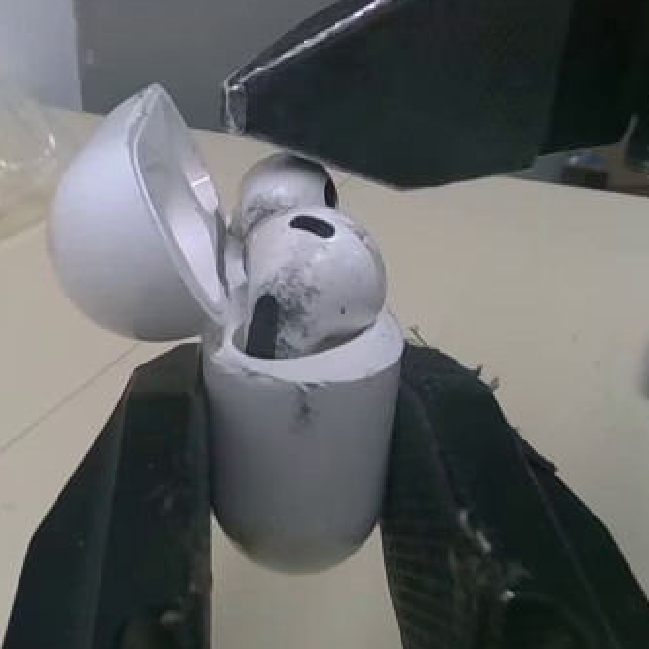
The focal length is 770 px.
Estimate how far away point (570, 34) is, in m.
0.10
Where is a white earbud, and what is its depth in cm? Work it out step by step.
Location: (314, 267)
Opposite edges: (248, 283), (385, 280)
Size in pixels = √((385 − 248)² + (283 − 280)²) = 137 px
True size ≈ 1.3 cm
Depth = focal length × true size ÷ size in pixels = 770 × 1.3 ÷ 137 = 7.3 cm
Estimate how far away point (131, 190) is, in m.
0.07
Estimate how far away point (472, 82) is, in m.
0.10
